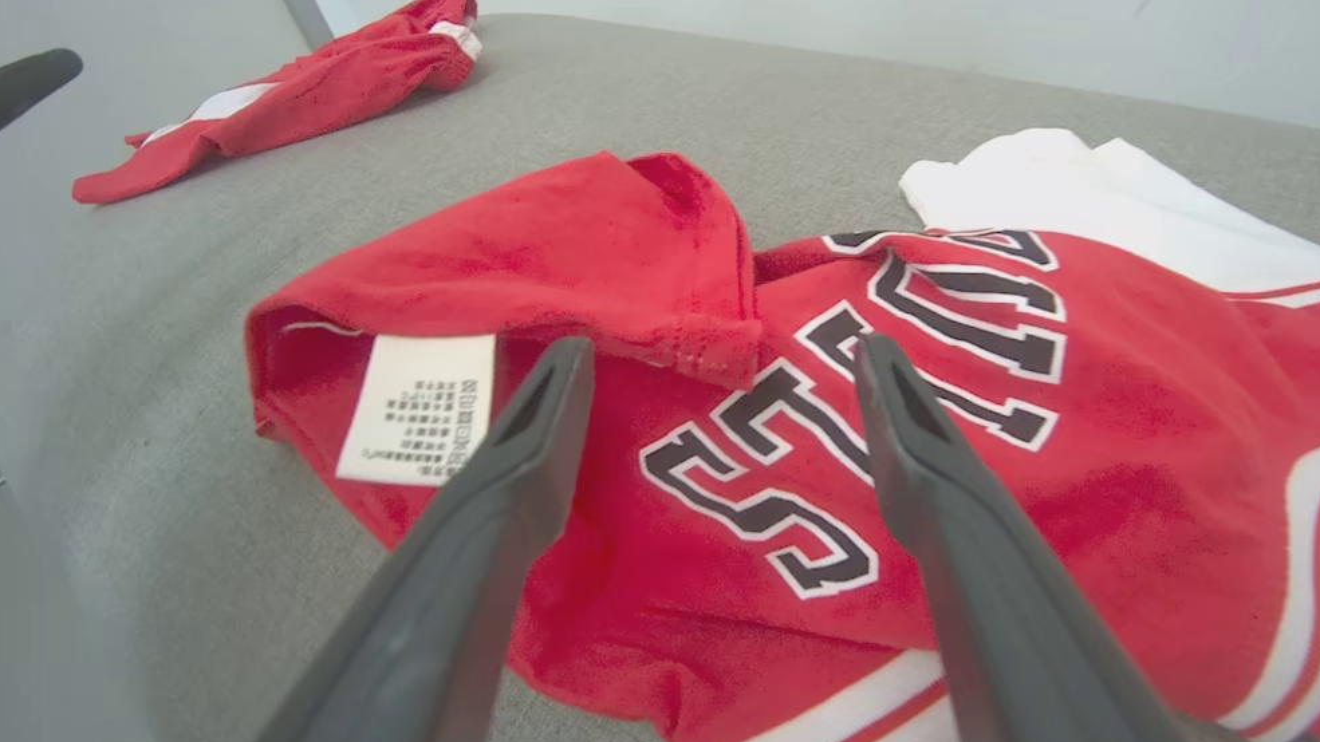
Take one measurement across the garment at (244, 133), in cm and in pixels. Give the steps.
Actual span ≈ 28.2 cm
Edge pixels: (98, 203), (469, 28)
Apparent span = √((469 − 98)² + (203 − 28)²) = 410 px
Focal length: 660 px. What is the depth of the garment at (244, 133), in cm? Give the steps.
Depth = focal length × actual span ÷ apparent span = 660 × 28.2 ÷ 410 = 45.4 cm
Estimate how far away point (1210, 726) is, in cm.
13.9
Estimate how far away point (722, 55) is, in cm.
43.1
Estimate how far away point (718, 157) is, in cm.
32.9
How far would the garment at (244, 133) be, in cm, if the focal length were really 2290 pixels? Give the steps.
Depth = focal length × actual span ÷ apparent span = 2290 × 28.2 ÷ 410 = 157.5 cm
